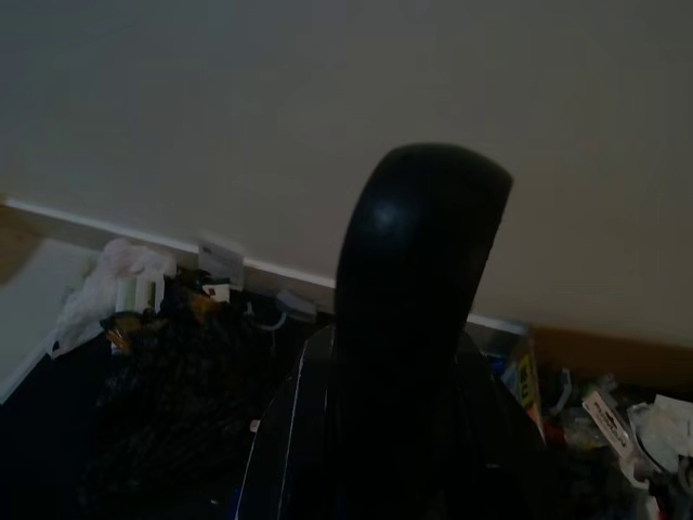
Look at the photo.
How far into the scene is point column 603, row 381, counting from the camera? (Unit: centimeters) 59.5 centimeters
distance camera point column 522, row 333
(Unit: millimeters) 657 millimeters
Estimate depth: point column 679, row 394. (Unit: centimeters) 64.6 centimeters
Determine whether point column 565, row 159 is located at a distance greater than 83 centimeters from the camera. No
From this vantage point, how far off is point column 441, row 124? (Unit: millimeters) 448 millimeters
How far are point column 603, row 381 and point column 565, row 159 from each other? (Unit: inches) 13.2 inches
